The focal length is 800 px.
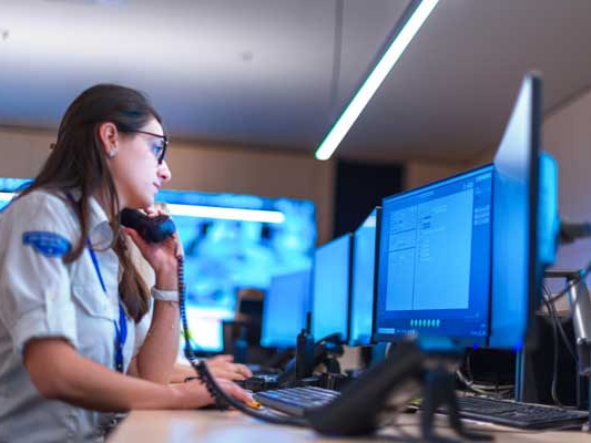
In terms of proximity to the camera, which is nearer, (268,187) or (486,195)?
(486,195)

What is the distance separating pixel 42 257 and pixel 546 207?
83 centimetres

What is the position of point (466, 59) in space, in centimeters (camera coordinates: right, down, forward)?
(113, -108, 530)

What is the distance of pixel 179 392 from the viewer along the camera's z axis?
138cm

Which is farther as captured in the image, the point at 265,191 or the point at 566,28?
the point at 265,191

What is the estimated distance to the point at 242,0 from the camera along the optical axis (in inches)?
182

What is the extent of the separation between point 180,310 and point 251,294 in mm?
3758

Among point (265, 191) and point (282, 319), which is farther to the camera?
point (265, 191)

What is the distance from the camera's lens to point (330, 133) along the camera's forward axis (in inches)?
163

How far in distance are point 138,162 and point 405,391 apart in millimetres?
885

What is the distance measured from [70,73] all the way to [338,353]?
413cm

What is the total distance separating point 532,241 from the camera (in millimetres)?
1027

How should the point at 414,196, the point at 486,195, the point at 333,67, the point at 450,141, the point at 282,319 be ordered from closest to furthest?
the point at 486,195 → the point at 414,196 → the point at 282,319 → the point at 333,67 → the point at 450,141

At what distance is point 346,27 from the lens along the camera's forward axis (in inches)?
191

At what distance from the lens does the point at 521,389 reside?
1866 mm

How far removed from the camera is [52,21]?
5.07 meters

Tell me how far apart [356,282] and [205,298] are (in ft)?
16.5

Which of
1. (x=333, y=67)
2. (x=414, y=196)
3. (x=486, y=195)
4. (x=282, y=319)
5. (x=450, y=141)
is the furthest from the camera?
(x=450, y=141)

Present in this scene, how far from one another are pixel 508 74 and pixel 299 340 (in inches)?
149

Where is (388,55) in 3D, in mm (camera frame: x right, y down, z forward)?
(359, -639, 3074)

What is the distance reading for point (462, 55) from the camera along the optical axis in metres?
5.24

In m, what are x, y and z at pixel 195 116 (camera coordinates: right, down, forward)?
(-0.86, -0.90, 6.87)

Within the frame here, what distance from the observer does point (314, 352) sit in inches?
92.3
